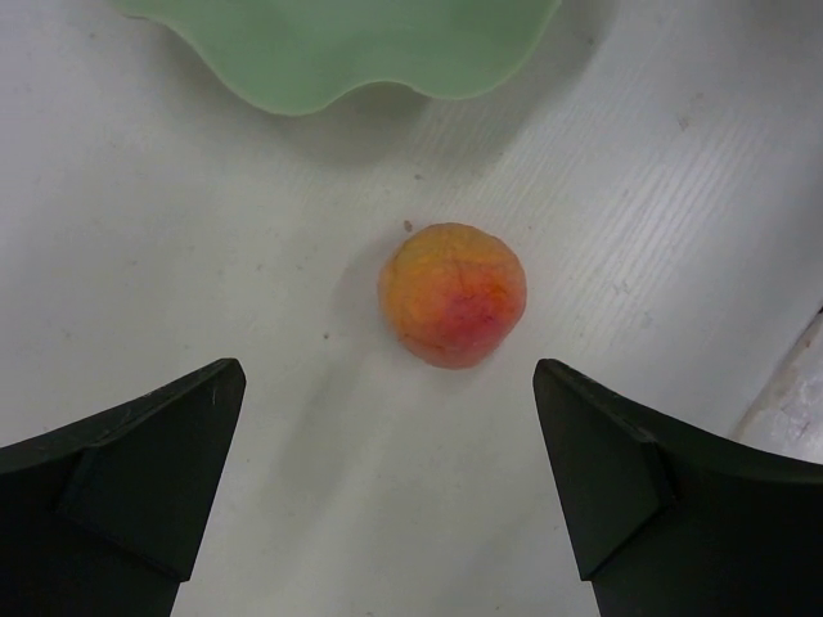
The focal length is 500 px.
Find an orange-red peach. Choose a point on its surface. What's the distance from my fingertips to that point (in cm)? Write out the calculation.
Where the fingertips would meet: pixel (385, 371), depth ≈ 14.9 cm
Orange-red peach: pixel (453, 295), depth ≈ 19.2 cm
Ahead = object depth − fingertip depth = 19.2 − 14.9 = 4.3 cm
Right of the fingertips ≈ 2.4 cm
Down from the fingertips ≈ -2.4 cm
Total distance = √(ahead² + right² + down²) = √(4.3² + 2.4² + (-2.4)²) = 5.5 cm
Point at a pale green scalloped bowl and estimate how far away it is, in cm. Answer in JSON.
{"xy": [347, 50], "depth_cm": 20.2}
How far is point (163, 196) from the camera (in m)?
0.248
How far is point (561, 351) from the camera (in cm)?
26.0
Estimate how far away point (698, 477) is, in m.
0.066
